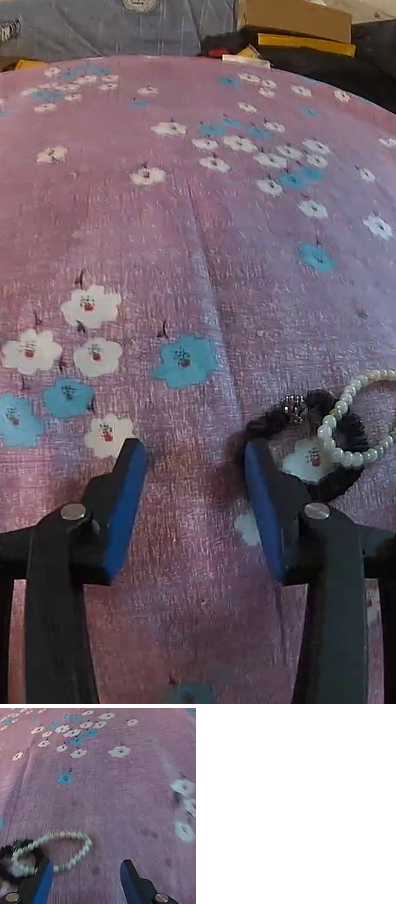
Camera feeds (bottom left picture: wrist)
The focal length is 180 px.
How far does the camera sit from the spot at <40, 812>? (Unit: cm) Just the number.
19

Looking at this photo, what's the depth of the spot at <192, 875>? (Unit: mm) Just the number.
125

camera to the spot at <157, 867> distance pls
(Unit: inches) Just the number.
5

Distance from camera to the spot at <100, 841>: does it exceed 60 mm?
Yep

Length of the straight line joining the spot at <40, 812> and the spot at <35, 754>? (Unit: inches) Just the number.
4

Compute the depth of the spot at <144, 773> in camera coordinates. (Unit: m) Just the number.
0.19

